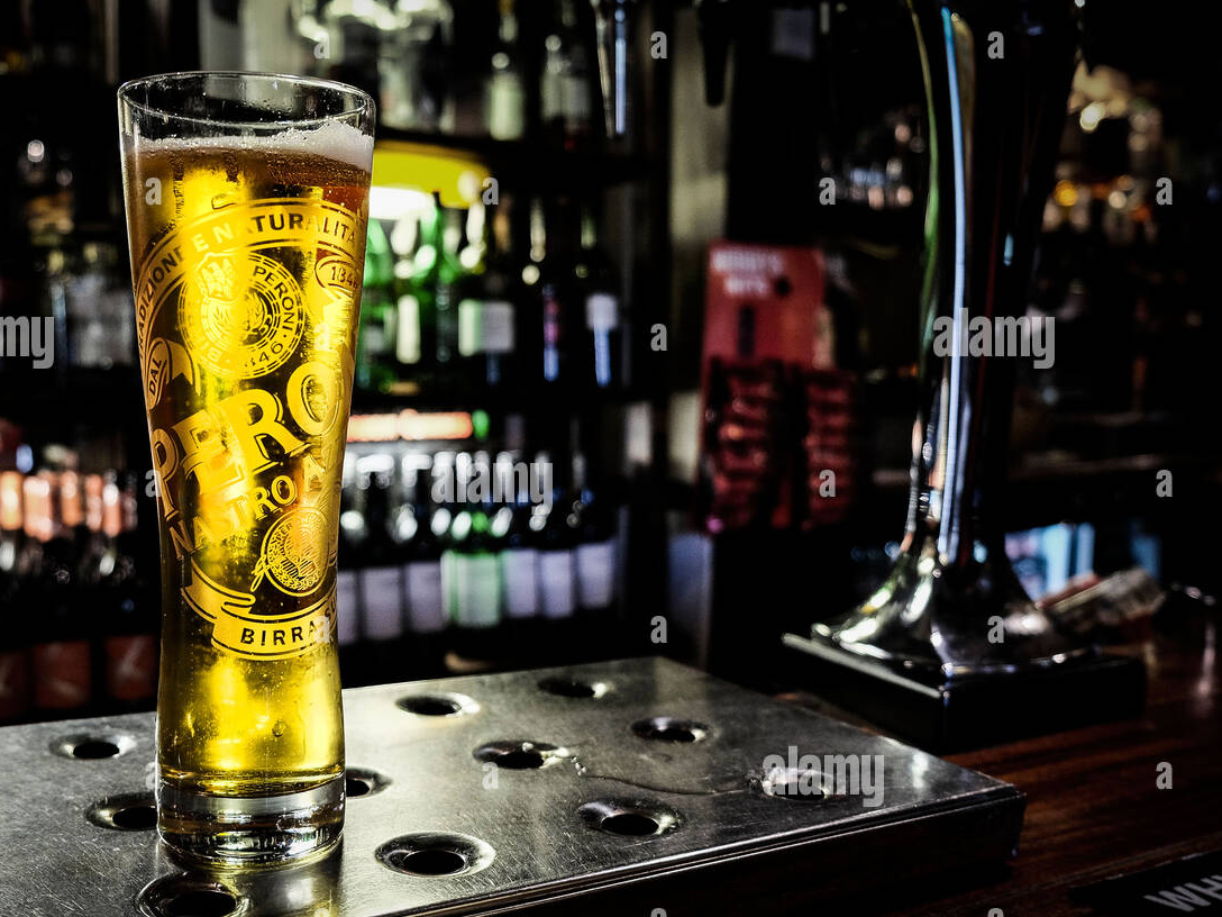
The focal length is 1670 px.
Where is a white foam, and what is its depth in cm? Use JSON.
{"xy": [283, 144], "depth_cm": 49.7}
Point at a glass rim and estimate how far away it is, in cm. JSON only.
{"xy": [248, 76], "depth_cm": 51.0}
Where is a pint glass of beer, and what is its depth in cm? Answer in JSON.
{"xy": [247, 441], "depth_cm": 50.7}
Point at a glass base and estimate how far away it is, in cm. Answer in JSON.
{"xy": [249, 825], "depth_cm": 50.8}
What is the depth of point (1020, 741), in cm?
71.4
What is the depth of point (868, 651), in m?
0.737
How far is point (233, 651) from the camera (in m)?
0.520
